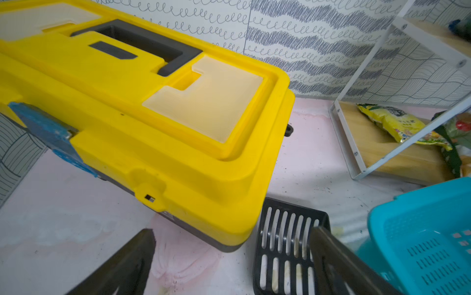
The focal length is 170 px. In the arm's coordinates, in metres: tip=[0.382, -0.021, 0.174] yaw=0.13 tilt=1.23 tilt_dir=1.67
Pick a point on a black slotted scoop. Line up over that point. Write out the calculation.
Black slotted scoop: pixel (288, 221)
Where the gripper would land: (232, 238)
Error right in the image ≈ 0.093 m
Error up in the image ≈ 0.057 m
Image right, in the arm's axes = (cos(yaw), sin(yaw)) = (cos(0.13), sin(0.13)) = (0.992, 0.130)
Image up, in the arm's axes = (-sin(yaw), cos(yaw)) = (-0.130, 0.992)
Move = error right × image right + error up × image up = 0.093 × (0.992, 0.130) + 0.057 × (-0.130, 0.992) = (0.085, 0.069) m
New position = tip + move = (0.382, -0.021) + (0.085, 0.069) = (0.467, 0.048) m
Length of the move = √(0.085² + 0.069²) = 0.109 m
Already lined up (within 0.02 m)? 0.109 ≥ 0.02, so no
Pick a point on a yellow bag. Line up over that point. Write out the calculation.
Yellow bag: pixel (401, 124)
Where the gripper would land: (232, 238)
Error right in the image ≈ 0.360 m
Error up in the image ≈ 0.232 m
Image right, in the arm's axes = (cos(yaw), sin(yaw)) = (cos(0.13), sin(0.13)) = (0.992, 0.130)
Image up, in the arm's axes = (-sin(yaw), cos(yaw)) = (-0.130, 0.992)
Move = error right × image right + error up × image up = 0.360 × (0.992, 0.130) + 0.232 × (-0.130, 0.992) = (0.327, 0.277) m
New position = tip + move = (0.382, -0.021) + (0.327, 0.277) = (0.709, 0.256) m
Length of the move = √(0.327² + 0.277²) = 0.429 m
Already lined up (within 0.02 m)? 0.429 ≥ 0.02, so no
